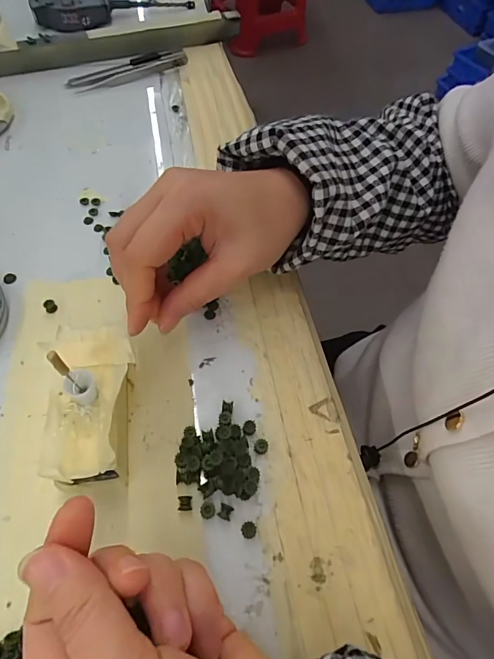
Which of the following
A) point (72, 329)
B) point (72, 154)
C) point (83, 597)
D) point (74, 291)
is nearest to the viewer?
point (83, 597)

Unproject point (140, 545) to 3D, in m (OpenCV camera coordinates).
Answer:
(-0.053, 0.107, 0.219)

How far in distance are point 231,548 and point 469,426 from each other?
5.17 inches

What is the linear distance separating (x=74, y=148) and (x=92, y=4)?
0.228 metres

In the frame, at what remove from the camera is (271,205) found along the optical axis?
236mm

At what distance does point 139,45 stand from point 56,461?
1.422 feet

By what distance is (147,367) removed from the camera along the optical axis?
0.265 meters

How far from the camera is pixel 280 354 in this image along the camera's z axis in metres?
0.278

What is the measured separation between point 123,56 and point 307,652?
1.715 ft

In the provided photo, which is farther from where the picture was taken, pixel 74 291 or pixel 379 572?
pixel 74 291

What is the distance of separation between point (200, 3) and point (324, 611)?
0.627 m

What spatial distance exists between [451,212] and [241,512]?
0.927 ft

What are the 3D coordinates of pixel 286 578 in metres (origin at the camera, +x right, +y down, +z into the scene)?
(0.019, 0.121, 0.218)

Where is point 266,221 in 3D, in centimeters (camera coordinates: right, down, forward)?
(1.0, -6.1, 23.4)

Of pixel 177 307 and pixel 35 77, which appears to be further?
pixel 35 77

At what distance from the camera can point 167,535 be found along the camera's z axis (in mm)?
221

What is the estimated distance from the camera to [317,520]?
23.1cm

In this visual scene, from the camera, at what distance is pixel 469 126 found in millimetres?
290

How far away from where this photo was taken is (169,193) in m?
0.214

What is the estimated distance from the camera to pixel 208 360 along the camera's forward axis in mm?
272

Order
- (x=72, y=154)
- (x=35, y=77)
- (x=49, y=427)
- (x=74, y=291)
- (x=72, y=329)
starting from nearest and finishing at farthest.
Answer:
1. (x=49, y=427)
2. (x=72, y=329)
3. (x=74, y=291)
4. (x=72, y=154)
5. (x=35, y=77)

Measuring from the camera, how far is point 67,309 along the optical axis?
286 mm

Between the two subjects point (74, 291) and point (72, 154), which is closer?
point (74, 291)
